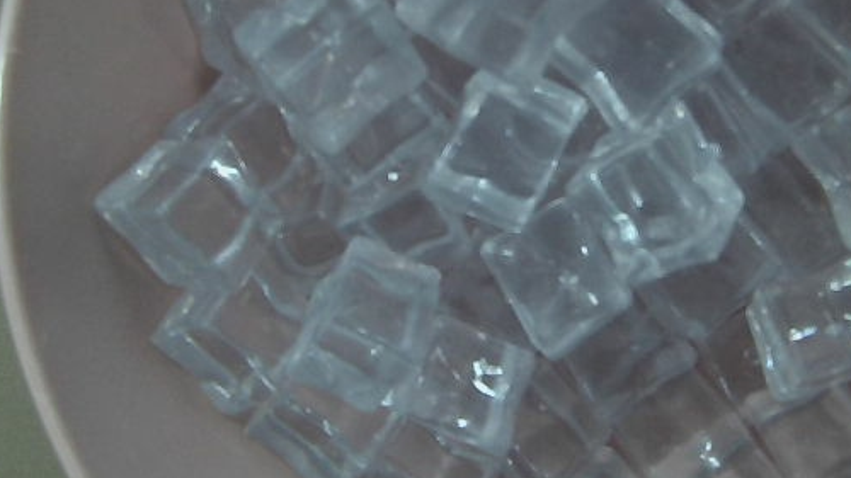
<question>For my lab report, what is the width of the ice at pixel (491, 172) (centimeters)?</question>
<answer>1.9</answer>
